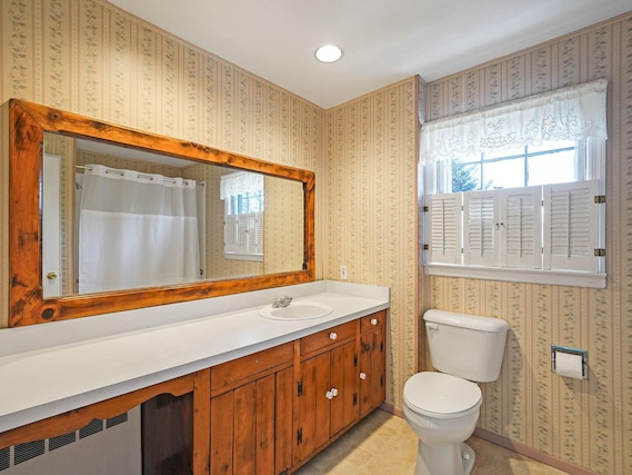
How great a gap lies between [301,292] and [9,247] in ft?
5.41

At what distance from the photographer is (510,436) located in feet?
6.25

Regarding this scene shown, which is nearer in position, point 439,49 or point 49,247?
point 49,247

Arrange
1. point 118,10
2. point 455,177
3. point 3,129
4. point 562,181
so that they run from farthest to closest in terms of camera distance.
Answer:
point 455,177 > point 562,181 > point 118,10 > point 3,129

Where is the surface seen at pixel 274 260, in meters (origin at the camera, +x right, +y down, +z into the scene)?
(-0.30, 0.17, 2.25)

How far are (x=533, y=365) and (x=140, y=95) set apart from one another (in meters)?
2.63

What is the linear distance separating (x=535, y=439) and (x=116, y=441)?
2.31 meters

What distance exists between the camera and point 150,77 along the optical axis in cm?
158

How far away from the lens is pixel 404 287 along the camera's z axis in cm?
218

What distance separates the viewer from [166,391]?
1.11 m

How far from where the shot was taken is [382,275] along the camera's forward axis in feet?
7.56

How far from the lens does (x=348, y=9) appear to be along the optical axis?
1515 millimetres

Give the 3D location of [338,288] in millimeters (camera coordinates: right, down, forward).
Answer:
(179, 418, 2531)

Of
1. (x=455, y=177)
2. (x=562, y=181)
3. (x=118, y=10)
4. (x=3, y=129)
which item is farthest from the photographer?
(x=455, y=177)

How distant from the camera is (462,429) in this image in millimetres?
1514

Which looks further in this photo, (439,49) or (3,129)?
(439,49)

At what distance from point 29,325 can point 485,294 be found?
235cm

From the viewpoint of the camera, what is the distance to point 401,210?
221 cm

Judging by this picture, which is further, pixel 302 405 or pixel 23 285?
pixel 302 405

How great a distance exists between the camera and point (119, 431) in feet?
5.05

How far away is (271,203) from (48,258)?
4.25ft

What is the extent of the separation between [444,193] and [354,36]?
115 centimetres

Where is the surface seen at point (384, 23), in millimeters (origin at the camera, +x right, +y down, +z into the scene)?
(359, -1116, 1624)
